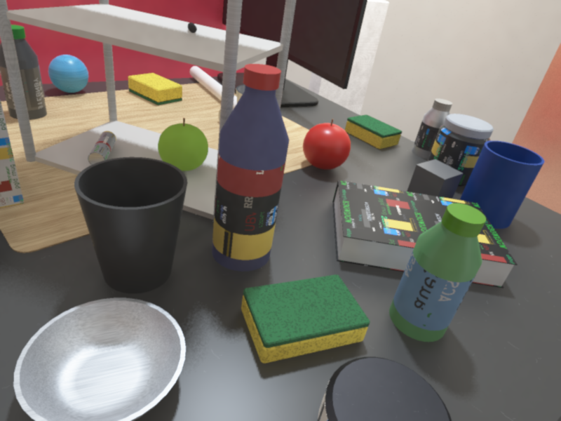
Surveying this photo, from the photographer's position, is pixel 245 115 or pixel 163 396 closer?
pixel 163 396

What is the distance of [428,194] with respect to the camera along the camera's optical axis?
0.576 metres

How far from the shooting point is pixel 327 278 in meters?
0.378

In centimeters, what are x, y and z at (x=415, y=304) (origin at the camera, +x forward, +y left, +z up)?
(34.9, -11.6, -8.1)

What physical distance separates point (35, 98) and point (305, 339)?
0.562 metres

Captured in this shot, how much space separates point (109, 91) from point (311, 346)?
506 millimetres

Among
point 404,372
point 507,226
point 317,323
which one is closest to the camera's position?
point 404,372

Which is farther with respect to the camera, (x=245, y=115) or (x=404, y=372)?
(x=245, y=115)

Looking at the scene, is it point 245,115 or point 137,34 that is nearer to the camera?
point 245,115

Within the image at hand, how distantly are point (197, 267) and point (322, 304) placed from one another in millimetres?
132

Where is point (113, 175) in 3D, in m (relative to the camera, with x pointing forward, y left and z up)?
(0.363, 0.150, 0.031)

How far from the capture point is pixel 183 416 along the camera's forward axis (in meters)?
0.275

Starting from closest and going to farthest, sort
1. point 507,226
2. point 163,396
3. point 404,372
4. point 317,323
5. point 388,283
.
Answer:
point 163,396 < point 404,372 < point 317,323 < point 388,283 < point 507,226

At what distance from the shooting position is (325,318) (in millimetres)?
335

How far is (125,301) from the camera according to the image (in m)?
0.317

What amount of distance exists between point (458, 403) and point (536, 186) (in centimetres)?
179.7

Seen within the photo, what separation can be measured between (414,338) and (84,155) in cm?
46.2

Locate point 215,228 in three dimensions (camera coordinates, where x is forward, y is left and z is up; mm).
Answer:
(398, 64, -18)

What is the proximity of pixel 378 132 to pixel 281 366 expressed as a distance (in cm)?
51.6

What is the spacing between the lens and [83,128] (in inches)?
24.72

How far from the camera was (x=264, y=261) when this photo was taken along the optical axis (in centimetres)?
41.5

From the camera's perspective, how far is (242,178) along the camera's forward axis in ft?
1.149

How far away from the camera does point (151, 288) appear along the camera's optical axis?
14.36 inches
